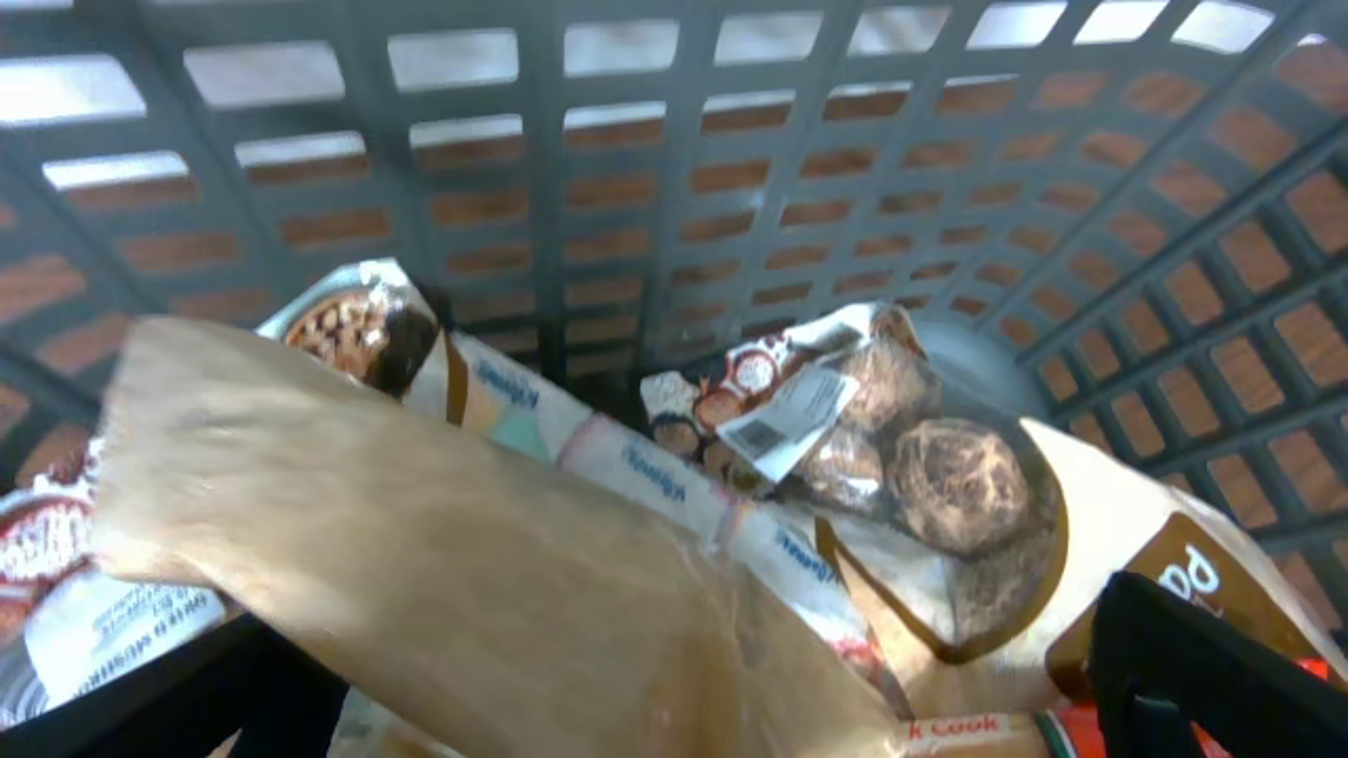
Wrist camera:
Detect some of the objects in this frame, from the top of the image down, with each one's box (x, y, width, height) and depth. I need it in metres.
1. gray plastic basket: [0, 0, 1348, 627], 0.254 m
2. mushroom food package: [257, 259, 190, 158], 0.185 m
3. mushroom food package: [640, 303, 708, 415], 0.223 m
4. food packet: [640, 305, 301, 209], 0.264 m
5. food packet: [0, 438, 225, 293], 0.131 m

